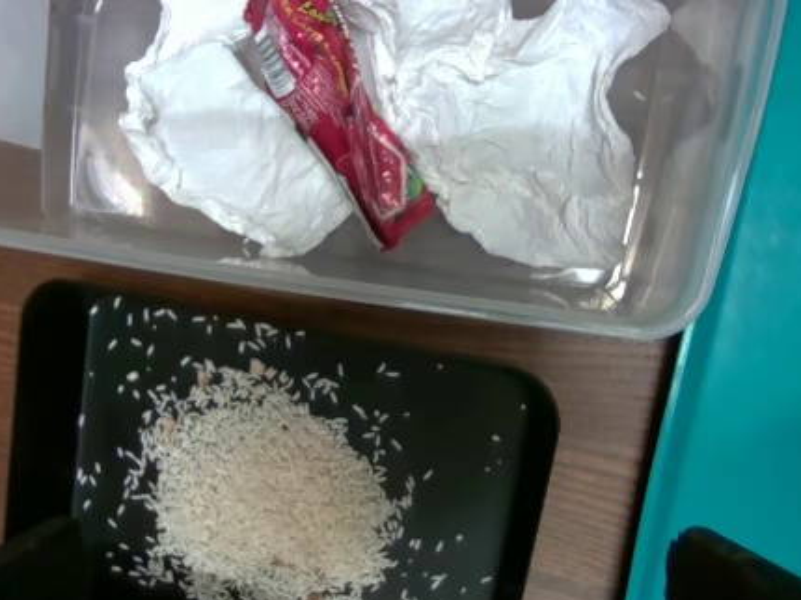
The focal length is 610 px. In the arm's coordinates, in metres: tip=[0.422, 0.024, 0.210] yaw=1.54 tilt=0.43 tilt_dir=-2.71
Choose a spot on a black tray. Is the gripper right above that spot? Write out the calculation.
Black tray: pixel (468, 401)
Going straight down, the gripper lands at: (464, 373)
Gap right in the picture ~ 0.002 m
Gap up in the picture ~ -0.014 m
Picture right, in the arm's axes = (cos(yaw), sin(yaw)) = (cos(1.54), sin(1.54)) = (0.031, 1.000)
Picture up, in the arm's axes = (-sin(yaw), cos(yaw)) = (-1.000, 0.031)
Move = gap right * picture right + gap up * picture up = 0.002 * (0.031, 1.000) + (-0.014) * (-1.000, 0.031) = (0.014, 0.002) m
Target = tip + move = (0.422, 0.024) + (0.014, 0.002) = (0.436, 0.026) m
Distance to move = sqrt(0.014**2 + 0.002**2) = 0.014 m
Lined up (within 0.02 m)? 0.014 < 0.02, so yes
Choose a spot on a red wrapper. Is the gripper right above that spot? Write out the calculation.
Red wrapper: pixel (302, 43)
Going straight down, the gripper lands at: (464, 373)
Gap right in the picture ~ -0.072 m
Gap up in the picture ~ 0.150 m
Picture right, in the arm's axes = (cos(yaw), sin(yaw)) = (cos(1.54), sin(1.54)) = (0.031, 1.000)
Picture up, in the arm's axes = (-sin(yaw), cos(yaw)) = (-1.000, 0.031)
Move = gap right * picture right + gap up * picture up = -0.072 * (0.031, 1.000) + 0.150 * (-1.000, 0.031) = (-0.152, -0.067) m
Target = tip + move = (0.422, 0.024) + (-0.152, -0.067) = (0.270, -0.043) m
Distance to move = sqrt((-0.152)**2 + (-0.067)**2) = 0.166 m
Lined up (within 0.02 m)? 0.166 >= 0.02, so no
